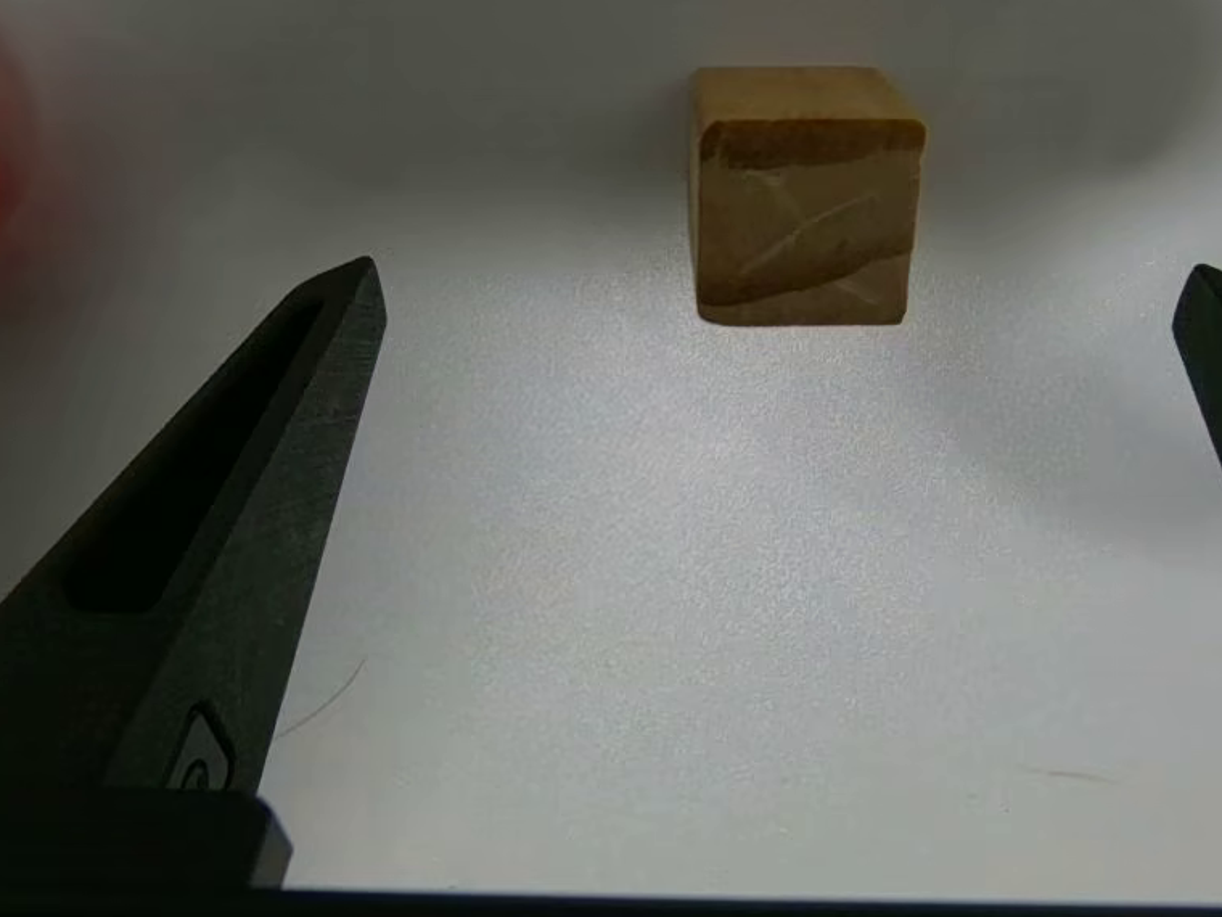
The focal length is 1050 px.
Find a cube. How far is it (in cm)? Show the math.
Position in the image: (804, 193)
Edges: (688, 196), (920, 196)
Size in pixels = 920 - 688 = 232 px
Actual size: about 2.7 cm
Distance = focal length * actual size / size in pixels = 1050 * 2.7 / 232 = 12.2 cm
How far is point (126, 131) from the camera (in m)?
0.137
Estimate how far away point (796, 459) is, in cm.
16.9
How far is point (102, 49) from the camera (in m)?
0.132
